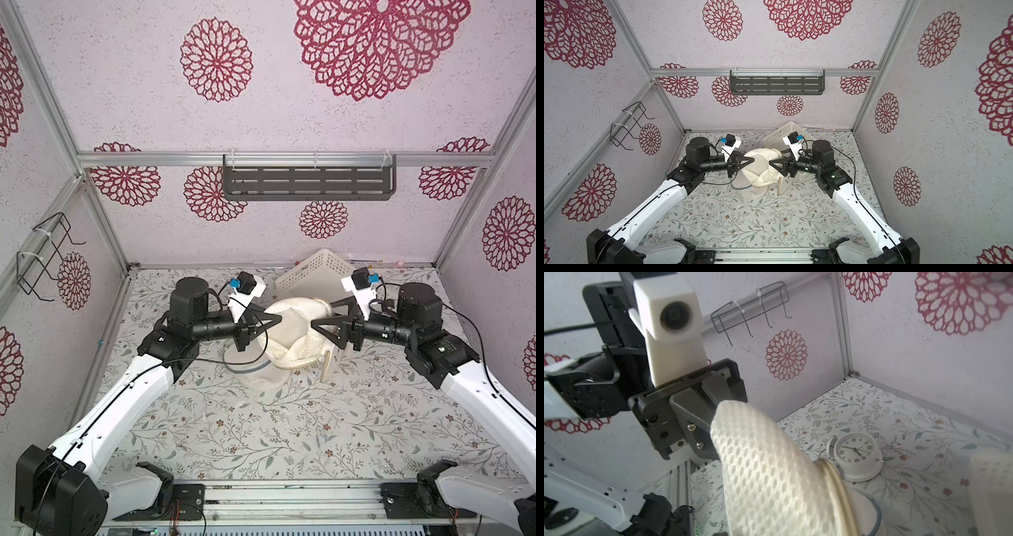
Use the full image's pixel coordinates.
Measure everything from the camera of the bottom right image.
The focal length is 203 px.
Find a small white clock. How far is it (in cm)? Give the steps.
Pixel: (855, 453)
Edge pixels: (845, 434), (869, 479)
Size in the image = sqrt((869 - 845)^2 + (479 - 434)^2) = 51 px
Real size ≈ 12.0 cm
Distance from the camera = focal length * real size / size in the image = 203 * 12.0 / 51 = 47.8 cm
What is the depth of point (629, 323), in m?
0.20
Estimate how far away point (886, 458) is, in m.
0.50
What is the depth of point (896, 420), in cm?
58.4
